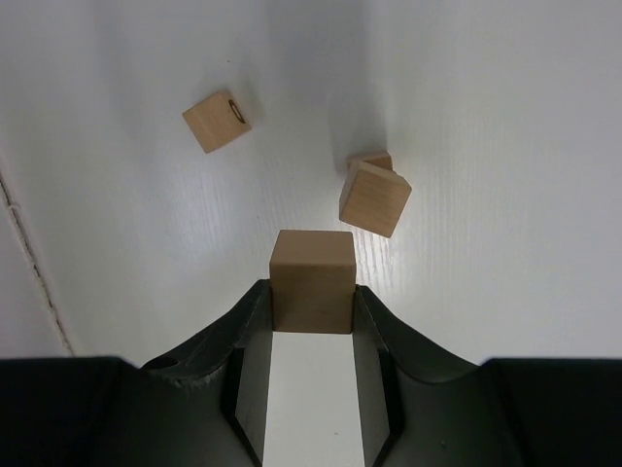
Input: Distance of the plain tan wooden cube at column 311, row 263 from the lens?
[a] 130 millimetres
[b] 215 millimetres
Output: [a] 130 millimetres
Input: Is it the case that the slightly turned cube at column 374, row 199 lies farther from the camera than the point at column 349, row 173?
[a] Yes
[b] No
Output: [b] No
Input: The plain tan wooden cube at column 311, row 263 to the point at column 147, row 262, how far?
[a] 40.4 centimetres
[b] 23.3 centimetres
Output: [b] 23.3 centimetres
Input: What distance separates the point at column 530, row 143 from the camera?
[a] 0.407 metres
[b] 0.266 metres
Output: [b] 0.266 metres
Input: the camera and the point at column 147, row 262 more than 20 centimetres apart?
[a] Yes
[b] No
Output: [a] Yes
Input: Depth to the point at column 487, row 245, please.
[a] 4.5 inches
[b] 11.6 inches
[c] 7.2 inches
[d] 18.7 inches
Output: [b] 11.6 inches
